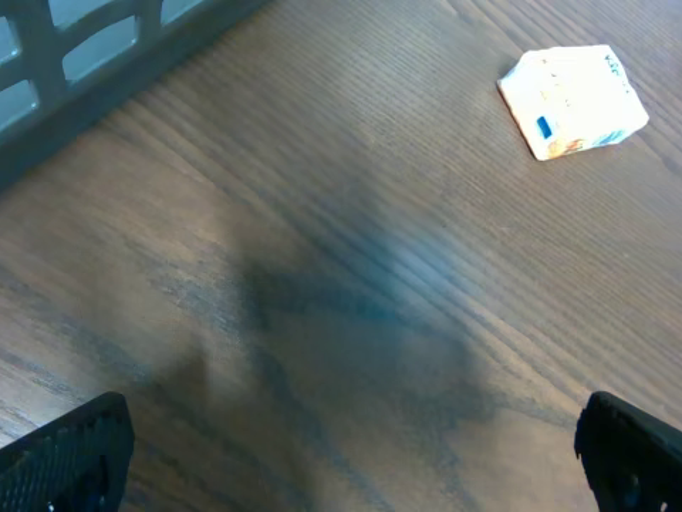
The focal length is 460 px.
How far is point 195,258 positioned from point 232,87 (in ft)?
0.253

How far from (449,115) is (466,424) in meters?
0.146

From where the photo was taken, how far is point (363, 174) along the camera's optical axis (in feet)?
0.664

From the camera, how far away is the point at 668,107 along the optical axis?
301mm

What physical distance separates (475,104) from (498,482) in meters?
0.180

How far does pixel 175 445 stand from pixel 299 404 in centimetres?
4.2

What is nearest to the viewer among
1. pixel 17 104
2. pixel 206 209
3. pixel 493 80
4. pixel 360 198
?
pixel 17 104

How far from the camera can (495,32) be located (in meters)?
0.266

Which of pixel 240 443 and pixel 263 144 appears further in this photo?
pixel 263 144

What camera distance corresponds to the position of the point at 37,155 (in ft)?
0.514

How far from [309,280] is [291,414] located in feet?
0.161

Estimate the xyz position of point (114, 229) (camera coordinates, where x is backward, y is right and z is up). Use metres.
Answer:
(-0.161, -0.078, 0.009)

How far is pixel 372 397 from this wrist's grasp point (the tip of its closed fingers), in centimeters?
8.0

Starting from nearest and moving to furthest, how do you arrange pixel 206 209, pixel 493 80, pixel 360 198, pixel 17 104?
pixel 17 104 < pixel 206 209 < pixel 360 198 < pixel 493 80

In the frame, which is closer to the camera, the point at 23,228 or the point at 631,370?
the point at 23,228

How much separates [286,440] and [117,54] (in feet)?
0.458

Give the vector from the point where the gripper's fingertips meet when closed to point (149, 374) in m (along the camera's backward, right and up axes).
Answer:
(-0.055, -0.063, -0.004)

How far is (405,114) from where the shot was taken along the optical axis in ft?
0.728

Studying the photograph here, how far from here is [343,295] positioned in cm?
18.1

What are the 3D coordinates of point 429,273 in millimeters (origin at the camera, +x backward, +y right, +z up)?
(-198, 38, -8)

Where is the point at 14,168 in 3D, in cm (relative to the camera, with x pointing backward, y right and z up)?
(-15.2, -10.6, 2.9)

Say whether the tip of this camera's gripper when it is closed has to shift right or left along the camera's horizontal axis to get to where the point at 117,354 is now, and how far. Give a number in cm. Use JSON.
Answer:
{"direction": "left", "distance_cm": 7.3}

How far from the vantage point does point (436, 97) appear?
23.3 centimetres

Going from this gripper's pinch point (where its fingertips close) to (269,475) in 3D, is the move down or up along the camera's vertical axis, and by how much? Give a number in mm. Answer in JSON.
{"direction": "down", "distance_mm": 38}

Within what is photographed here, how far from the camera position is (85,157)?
166mm

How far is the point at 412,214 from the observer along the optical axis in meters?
0.205

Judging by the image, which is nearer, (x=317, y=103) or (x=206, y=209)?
(x=206, y=209)
